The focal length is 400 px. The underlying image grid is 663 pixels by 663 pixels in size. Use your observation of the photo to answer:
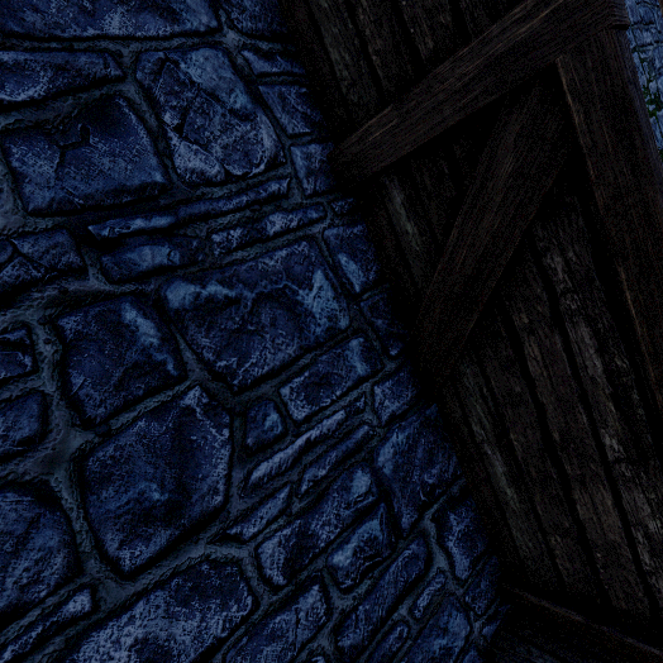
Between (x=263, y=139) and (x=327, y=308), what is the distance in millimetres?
894

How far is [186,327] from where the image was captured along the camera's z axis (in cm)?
168

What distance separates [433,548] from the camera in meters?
2.39

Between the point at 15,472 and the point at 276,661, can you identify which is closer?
the point at 15,472

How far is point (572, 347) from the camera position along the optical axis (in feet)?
5.75

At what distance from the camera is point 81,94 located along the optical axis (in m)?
1.54

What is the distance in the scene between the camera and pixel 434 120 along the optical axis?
1681 millimetres

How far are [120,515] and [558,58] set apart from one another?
2.17 m

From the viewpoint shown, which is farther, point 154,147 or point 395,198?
point 395,198

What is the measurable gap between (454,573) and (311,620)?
103cm

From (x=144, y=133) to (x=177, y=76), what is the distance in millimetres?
336

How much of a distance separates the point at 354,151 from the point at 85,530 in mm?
1983

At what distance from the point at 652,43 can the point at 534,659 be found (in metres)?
8.74

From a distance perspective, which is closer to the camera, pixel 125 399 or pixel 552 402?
pixel 125 399

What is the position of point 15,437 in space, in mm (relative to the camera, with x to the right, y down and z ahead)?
(-1027, 341, 1333)

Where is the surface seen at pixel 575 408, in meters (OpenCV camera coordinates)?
(1.12, 0.35, 1.86)

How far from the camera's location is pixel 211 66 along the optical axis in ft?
6.11

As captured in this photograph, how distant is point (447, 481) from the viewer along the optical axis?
252 centimetres

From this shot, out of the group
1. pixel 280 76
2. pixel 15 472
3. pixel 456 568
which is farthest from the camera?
pixel 456 568

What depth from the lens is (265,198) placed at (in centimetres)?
196

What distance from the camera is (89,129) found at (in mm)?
1539

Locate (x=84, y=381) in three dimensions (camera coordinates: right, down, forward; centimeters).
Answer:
(-88, 18, 146)

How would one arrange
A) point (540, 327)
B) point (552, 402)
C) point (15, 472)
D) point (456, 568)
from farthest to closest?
1. point (456, 568)
2. point (552, 402)
3. point (540, 327)
4. point (15, 472)
